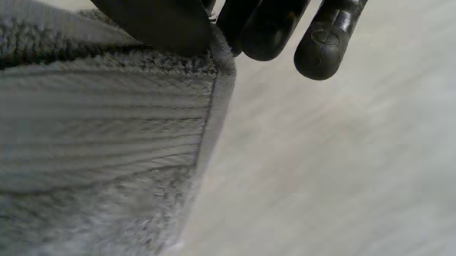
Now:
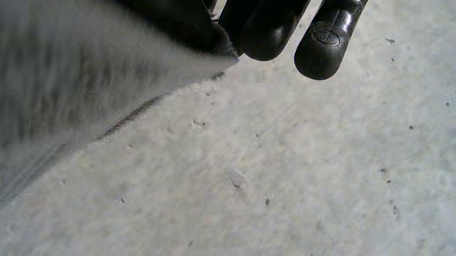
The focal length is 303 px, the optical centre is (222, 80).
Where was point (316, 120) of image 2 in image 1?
[455, 63]
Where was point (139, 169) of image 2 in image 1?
[267, 114]
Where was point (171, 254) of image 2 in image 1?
[302, 191]
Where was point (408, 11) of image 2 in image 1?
out of view
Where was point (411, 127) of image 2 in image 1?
out of view
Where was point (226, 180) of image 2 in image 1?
[353, 125]
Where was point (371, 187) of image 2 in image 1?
out of view
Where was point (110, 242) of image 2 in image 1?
[246, 177]
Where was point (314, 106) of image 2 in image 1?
[452, 48]
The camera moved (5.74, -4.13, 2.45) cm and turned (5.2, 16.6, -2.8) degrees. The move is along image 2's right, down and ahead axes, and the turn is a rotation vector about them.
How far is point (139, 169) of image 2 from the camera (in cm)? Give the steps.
In image 1: (267, 114)
Lens distortion: small
With the camera's turn undone = (267, 114) rotated by (-5.2, -16.6, 2.8) degrees = (176, 142)
Shift in x = 176 - 139 = 37 px
Pixels from centre = 176 - 222 = -46 px
Depth = (focal length * move right - pixels from centre * move ahead) / shift = (303 * 5.74 - (-46) * 2.45) / 37 = (1739.22 - (-112.7)) / 37 = 1851.92 / 37 = 50.1 cm
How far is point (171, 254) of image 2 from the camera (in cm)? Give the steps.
In image 1: (302, 191)
Lens distortion: small
With the camera's turn undone = (302, 191) rotated by (-5.2, -16.6, 2.8) degrees = (208, 221)
Shift in x = 208 - 171 = 37 px
Pixels from centre = 208 - 222 = -14 px
Depth = (focal length * move right - pixels from centre * move ahead) / shift = (303 * 5.74 - (-14) * 2.45) / 37 = (1739.22 - (-34.3)) / 37 = 1773.52 / 37 = 47.9 cm
